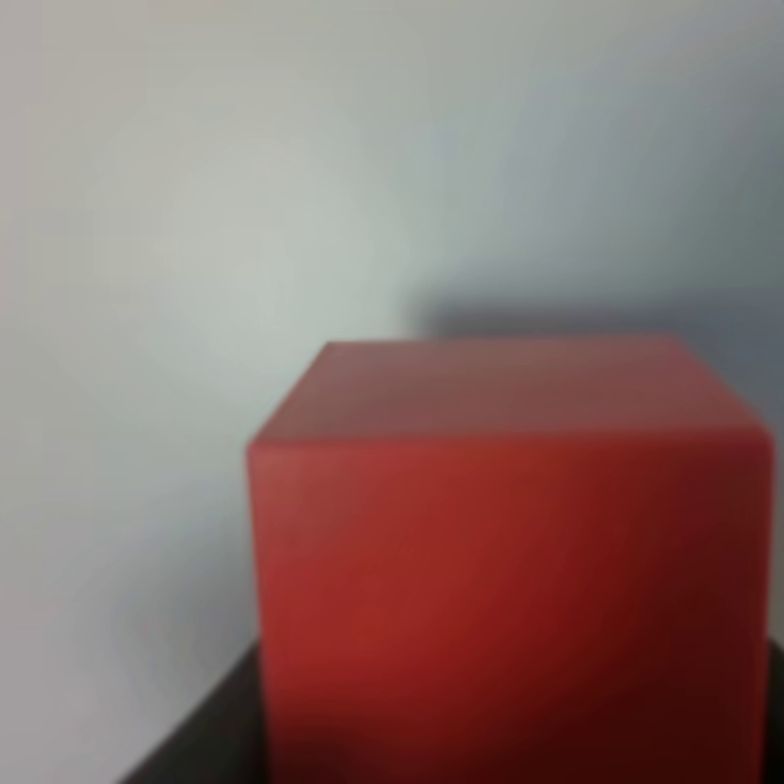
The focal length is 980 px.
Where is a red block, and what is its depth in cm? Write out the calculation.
Pixel: (510, 554)
Opposite edges: (257, 560), (768, 560)
Size in pixels = 768 - 257 = 511 px
Actual size ≈ 4.3 cm
Depth = focal length × actual size / size in pixels = 980 × 4.3 / 511 = 8.2 cm
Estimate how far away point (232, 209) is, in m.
0.140
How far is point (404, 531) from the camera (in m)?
0.083
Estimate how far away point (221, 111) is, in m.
0.138
